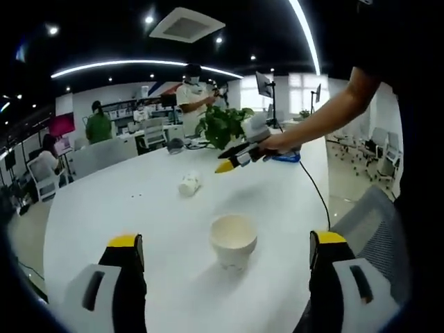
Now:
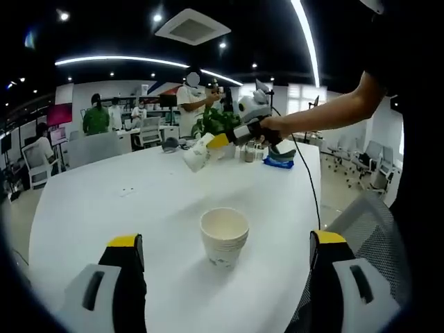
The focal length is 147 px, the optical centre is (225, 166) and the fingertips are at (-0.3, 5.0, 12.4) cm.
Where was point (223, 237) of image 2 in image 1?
[233, 246]
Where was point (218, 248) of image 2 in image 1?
[229, 254]
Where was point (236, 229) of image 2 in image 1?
[245, 237]
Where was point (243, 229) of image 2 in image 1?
[251, 237]
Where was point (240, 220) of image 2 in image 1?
[248, 227]
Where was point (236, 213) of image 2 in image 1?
[244, 219]
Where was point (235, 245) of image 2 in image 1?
[245, 251]
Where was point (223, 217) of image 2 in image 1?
[232, 225]
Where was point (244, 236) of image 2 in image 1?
[253, 243]
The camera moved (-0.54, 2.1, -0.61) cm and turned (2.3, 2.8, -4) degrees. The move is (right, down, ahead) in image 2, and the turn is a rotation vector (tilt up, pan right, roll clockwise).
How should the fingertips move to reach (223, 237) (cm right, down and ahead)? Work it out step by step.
Same point in image 1: (233, 246)
Lens distortion: too large to triangulate
Depth by eye ≈ 20.1 cm
Right of the camera ≈ -0.2 cm
Down from the camera ≈ 10.6 cm
Offset = (right, down, depth) − fingertips = (-0.2, 10.6, 20.1) − (-0.3, 5.0, 12.4) = (0.1, 5.6, 7.7) cm
Would closing now pinch that exact spot? no
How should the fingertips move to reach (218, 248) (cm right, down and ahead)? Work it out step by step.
Same point in image 1: (229, 254)
Lens distortion: too large to triangulate
Depth by eye ≈ 18.3 cm
Right of the camera ≈ -0.9 cm
Down from the camera ≈ 11.5 cm
Offset = (right, down, depth) − fingertips = (-0.9, 11.5, 18.3) − (-0.3, 5.0, 12.4) = (-0.6, 6.5, 5.9) cm
Would closing now pinch that exact spot? no
